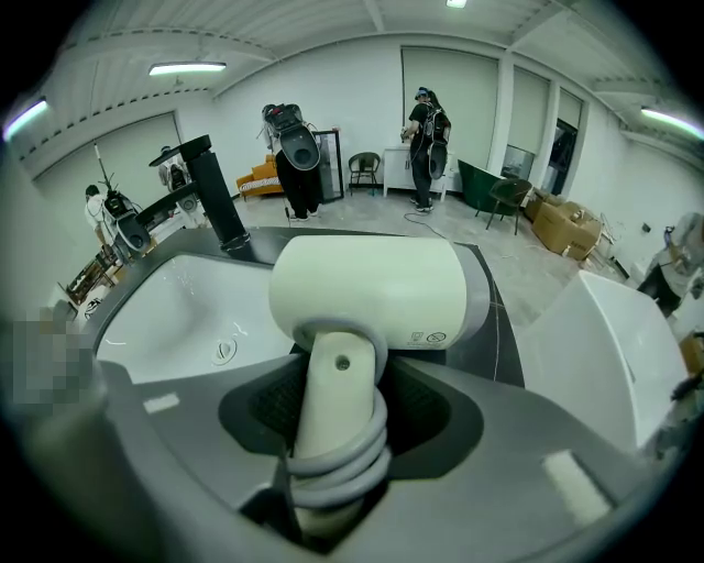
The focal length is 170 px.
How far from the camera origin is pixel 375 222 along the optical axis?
2098 millimetres

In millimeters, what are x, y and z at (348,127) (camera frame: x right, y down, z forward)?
(-77, -2801, 2508)

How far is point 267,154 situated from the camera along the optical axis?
10.411 feet

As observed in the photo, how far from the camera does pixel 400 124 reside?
7.466ft

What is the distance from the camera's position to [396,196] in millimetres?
2799

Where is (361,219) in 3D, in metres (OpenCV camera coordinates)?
(0.124, -0.768, 2.196)

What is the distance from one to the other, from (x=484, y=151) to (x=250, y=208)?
15.725 feet

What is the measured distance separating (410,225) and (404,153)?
1.32 m

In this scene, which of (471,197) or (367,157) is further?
(367,157)

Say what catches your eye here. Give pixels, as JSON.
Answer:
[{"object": "cream hair dryer", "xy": [374, 291]}]

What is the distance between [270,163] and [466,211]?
409.8 cm

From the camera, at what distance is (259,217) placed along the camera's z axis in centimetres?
262.4

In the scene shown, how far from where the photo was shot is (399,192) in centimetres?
292.7

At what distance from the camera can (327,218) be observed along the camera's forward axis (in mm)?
2306

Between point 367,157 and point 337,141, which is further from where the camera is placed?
point 367,157

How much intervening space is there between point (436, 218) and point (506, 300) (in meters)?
1.46

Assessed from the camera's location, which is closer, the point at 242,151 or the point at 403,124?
the point at 403,124

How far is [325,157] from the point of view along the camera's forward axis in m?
2.27
